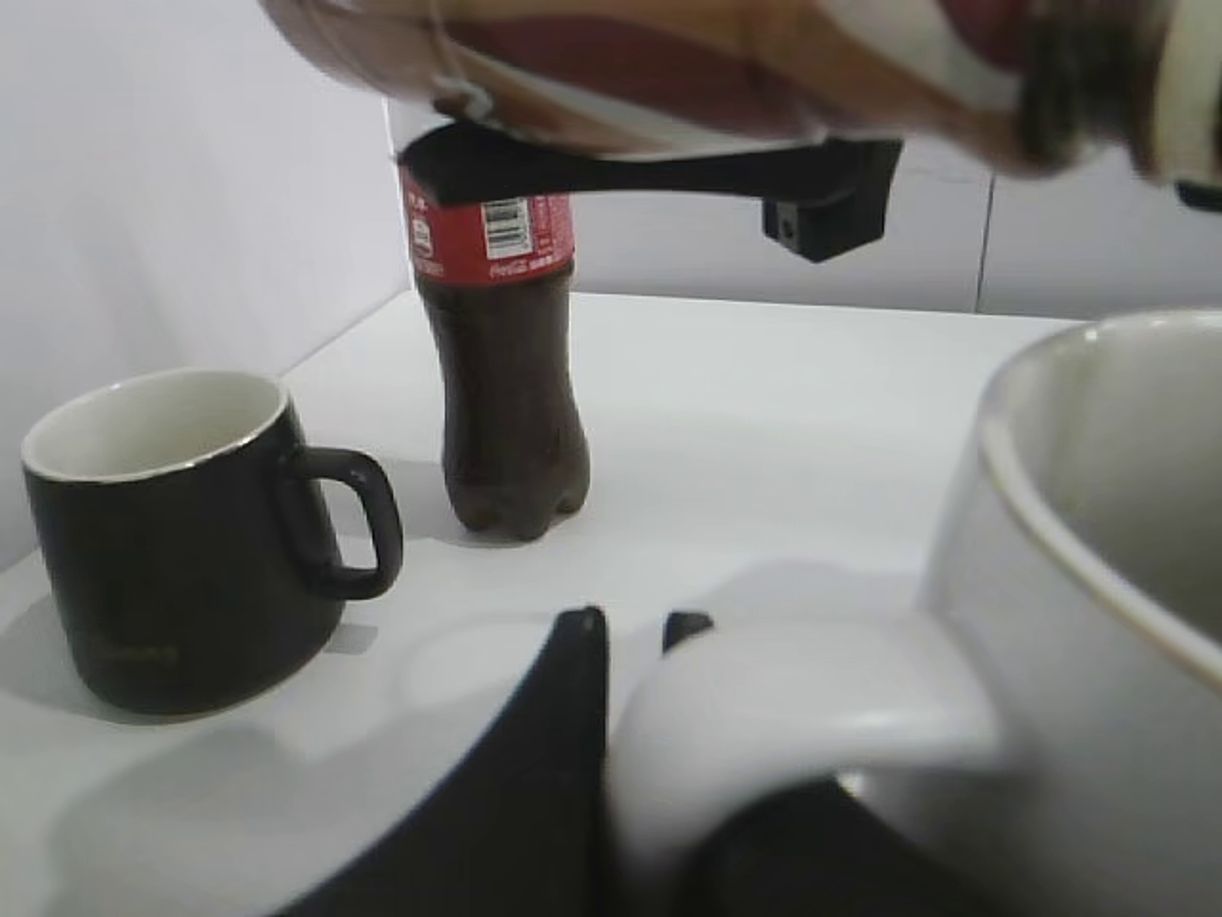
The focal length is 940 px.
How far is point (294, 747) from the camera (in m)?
0.290
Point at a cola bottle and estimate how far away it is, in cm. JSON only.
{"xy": [501, 365], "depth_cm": 35.3}
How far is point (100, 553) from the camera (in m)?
0.280
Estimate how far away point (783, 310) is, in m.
0.606
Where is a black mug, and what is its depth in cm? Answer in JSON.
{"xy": [174, 545], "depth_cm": 28.2}
